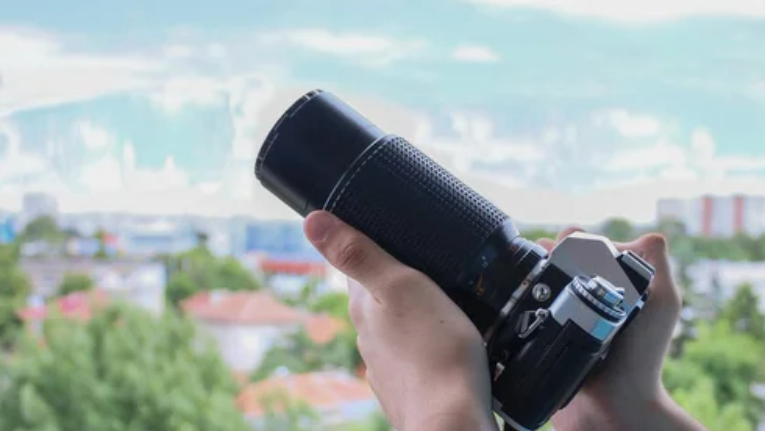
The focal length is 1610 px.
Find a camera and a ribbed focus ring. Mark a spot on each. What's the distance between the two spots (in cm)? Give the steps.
Camera: at (464, 252), depth ≈ 92.2 cm
Ribbed focus ring: at (416, 210), depth ≈ 92.3 cm
Difference in the image plane ≈ 3.7 cm
Depth difference = 92.3 - 92.2 = 0.1 cm
Total distance = √(difference in the image plane² + depth difference²) = √(3.7² + 0.1²) = 3.7 cm
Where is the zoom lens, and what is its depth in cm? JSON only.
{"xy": [395, 203], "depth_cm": 92.0}
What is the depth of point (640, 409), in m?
0.960
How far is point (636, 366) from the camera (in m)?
0.959
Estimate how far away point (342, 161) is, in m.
0.928
